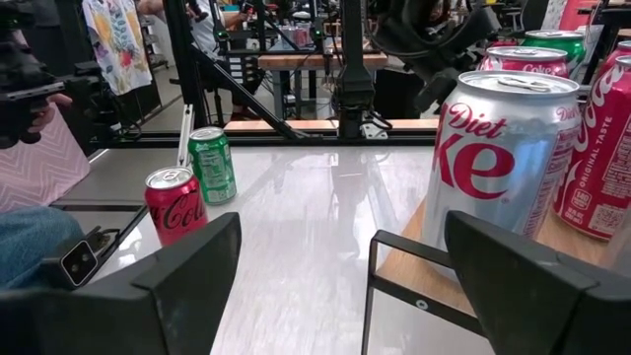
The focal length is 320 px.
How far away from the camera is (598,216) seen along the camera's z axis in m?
0.228

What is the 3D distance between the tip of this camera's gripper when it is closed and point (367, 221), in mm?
428

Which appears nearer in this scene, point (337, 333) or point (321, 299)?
point (337, 333)

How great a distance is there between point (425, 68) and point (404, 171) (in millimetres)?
274

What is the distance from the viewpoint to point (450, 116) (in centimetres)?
16.9

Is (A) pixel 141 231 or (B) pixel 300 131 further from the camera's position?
(B) pixel 300 131

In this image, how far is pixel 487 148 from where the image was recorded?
154 mm

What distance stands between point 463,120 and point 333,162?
56.4 cm

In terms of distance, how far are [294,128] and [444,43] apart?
0.538 meters

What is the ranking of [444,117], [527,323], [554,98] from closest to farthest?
[527,323] < [554,98] < [444,117]

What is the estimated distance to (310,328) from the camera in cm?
35.8

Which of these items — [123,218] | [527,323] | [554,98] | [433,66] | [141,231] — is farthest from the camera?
[123,218]

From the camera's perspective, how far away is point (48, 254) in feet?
1.256

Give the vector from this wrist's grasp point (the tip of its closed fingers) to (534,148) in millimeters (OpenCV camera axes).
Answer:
(90, -33, 37)

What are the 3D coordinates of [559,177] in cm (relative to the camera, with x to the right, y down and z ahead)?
(12.4, -0.1, 16.1)

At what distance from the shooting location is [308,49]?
246.4 centimetres

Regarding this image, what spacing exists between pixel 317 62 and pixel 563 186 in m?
2.241

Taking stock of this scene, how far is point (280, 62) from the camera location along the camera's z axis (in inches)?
91.76

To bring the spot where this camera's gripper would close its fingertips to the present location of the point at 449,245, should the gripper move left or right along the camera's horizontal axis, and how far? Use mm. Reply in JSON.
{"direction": "right", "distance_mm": 34}

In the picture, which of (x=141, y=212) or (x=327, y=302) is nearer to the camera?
(x=327, y=302)

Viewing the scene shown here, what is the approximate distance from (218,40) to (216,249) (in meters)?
2.581

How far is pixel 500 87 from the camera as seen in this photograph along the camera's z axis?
0.502 ft

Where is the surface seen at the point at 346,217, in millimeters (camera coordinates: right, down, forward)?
(50, 65, 541)

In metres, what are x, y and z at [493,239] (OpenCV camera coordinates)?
(0.046, 0.016, 0.082)

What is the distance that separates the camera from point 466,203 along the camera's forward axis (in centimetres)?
17.2

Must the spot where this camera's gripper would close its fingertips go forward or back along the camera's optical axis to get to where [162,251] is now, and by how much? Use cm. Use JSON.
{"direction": "back", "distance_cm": 3.2}

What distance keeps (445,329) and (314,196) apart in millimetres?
406
